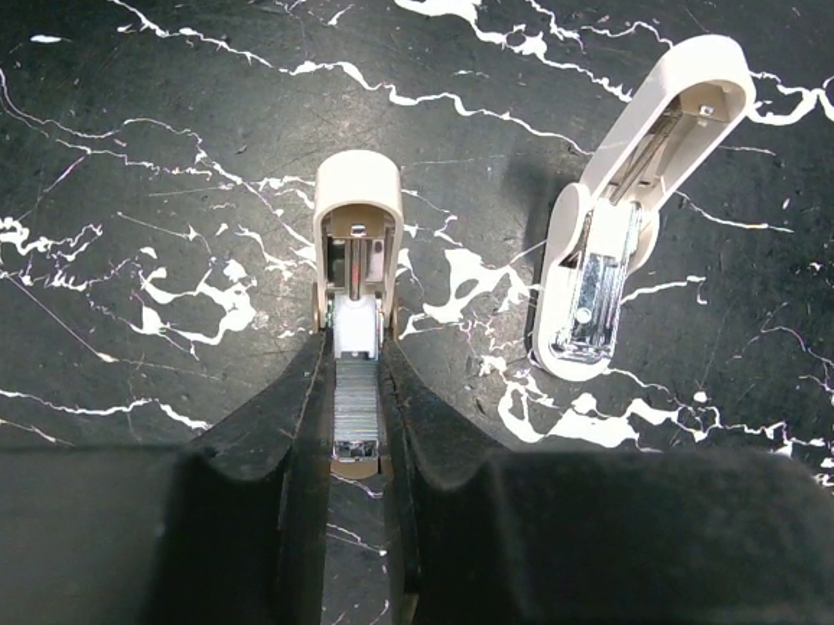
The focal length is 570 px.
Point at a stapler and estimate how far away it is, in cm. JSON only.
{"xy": [694, 97], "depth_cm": 14.2}
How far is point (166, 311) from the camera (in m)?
0.197
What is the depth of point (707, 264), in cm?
20.6
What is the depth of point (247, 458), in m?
0.072
